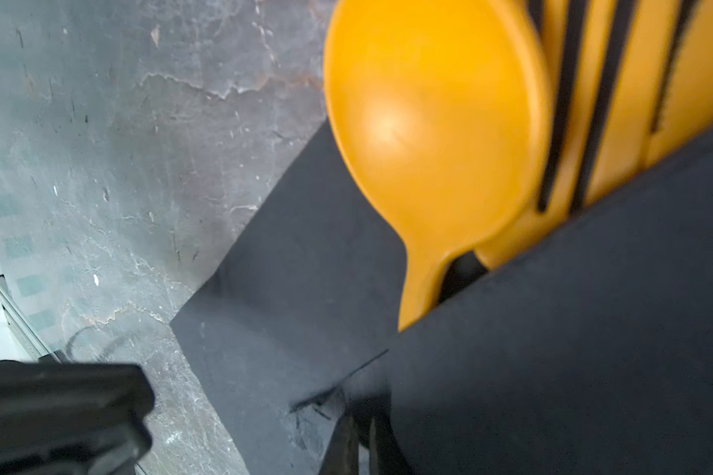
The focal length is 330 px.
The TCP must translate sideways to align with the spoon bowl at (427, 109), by 1.1 centimeters to the right.
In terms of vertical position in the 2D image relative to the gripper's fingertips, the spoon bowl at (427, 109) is further up.
